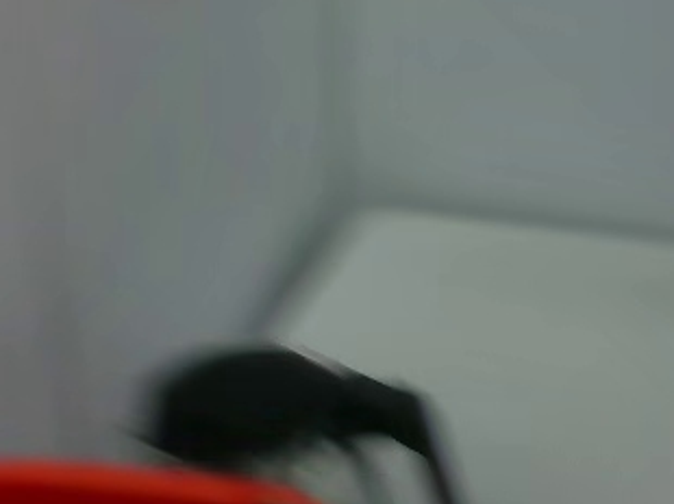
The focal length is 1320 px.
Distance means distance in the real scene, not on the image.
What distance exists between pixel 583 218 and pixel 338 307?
18.7cm

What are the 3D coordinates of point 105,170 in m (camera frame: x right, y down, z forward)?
(-0.109, -0.038, 0.618)

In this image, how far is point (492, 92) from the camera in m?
0.835

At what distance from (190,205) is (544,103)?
24.6 cm

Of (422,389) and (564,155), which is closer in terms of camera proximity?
(422,389)

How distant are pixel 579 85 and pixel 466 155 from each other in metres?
0.090

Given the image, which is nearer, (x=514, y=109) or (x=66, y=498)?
(x=66, y=498)

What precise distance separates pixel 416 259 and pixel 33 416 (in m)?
0.298

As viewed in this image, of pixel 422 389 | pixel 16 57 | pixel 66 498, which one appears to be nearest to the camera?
pixel 66 498

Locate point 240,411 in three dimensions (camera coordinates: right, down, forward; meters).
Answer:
(-0.038, 0.064, 0.525)

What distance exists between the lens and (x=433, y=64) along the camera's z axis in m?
0.839

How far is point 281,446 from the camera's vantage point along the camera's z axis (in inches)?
20.76

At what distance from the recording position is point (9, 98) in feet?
1.749

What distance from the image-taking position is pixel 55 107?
0.568m

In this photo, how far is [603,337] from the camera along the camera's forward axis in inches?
28.78

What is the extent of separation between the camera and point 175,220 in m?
0.701

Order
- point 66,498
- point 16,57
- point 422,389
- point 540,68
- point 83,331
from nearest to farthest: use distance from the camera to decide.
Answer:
point 66,498 → point 16,57 → point 83,331 → point 422,389 → point 540,68

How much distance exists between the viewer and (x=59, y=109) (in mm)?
570

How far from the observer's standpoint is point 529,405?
0.687 meters

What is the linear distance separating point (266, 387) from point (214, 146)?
23.5cm

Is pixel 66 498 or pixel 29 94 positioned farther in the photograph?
pixel 29 94

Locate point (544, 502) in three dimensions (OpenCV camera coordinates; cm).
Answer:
(9.7, 11.8, 62.6)

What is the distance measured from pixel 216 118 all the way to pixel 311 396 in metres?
0.246
